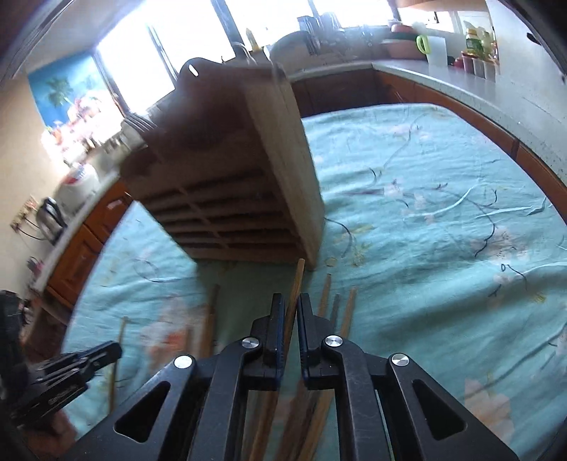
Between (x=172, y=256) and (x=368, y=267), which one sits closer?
(x=368, y=267)

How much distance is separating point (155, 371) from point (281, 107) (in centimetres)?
23.4

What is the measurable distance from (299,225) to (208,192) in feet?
0.211

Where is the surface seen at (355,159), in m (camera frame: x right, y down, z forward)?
(0.089, -0.109, 0.260)

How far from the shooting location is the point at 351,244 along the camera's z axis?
0.178m

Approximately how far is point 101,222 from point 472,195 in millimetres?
1314

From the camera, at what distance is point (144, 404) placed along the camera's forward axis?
0.133ft

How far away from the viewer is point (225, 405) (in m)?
0.045

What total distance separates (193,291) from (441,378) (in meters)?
0.221

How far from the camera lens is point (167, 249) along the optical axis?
0.264 m

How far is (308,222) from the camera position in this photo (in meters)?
0.157

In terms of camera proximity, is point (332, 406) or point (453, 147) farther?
point (453, 147)

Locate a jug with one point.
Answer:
[436, 49]

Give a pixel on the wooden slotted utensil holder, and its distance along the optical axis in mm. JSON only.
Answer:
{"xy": [230, 212], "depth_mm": 145}

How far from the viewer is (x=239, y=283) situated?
189mm

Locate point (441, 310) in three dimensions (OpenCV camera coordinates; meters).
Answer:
(0.103, 0.045, 0.116)

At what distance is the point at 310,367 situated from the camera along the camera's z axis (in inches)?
2.65

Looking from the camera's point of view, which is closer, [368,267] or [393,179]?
[368,267]

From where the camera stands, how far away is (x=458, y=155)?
0.207 metres
